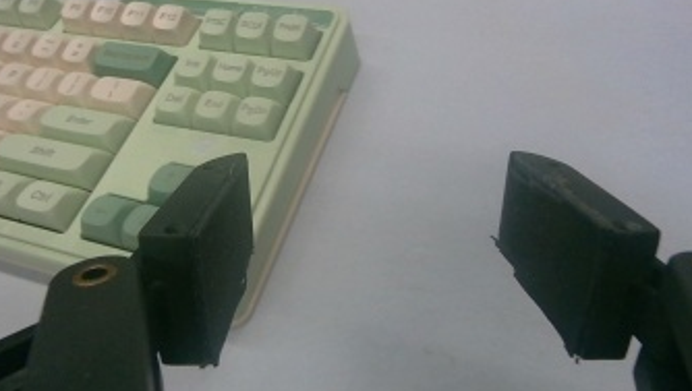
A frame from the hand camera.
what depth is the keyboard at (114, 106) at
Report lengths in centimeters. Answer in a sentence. The keyboard at (114, 106) lies at roughly 19.6 centimeters from the camera.
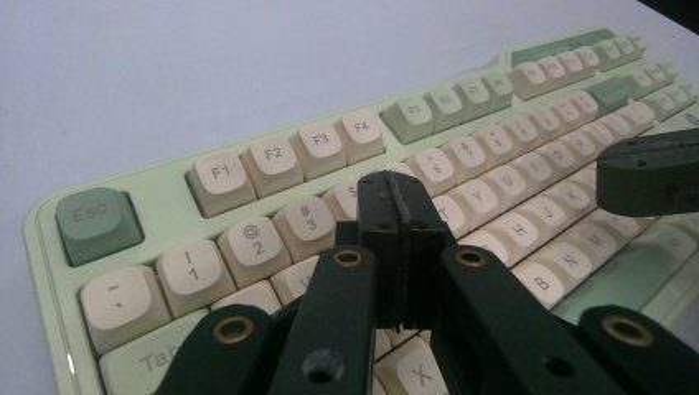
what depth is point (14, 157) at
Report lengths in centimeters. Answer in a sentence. Point (14, 157) lies at roughly 15.0 centimeters from the camera.
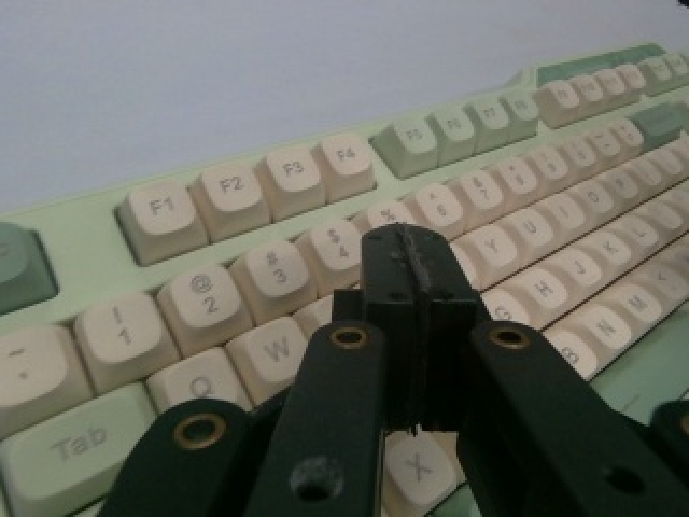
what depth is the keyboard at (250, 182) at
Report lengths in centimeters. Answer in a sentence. The keyboard at (250, 182) lies at roughly 12.8 centimeters from the camera.
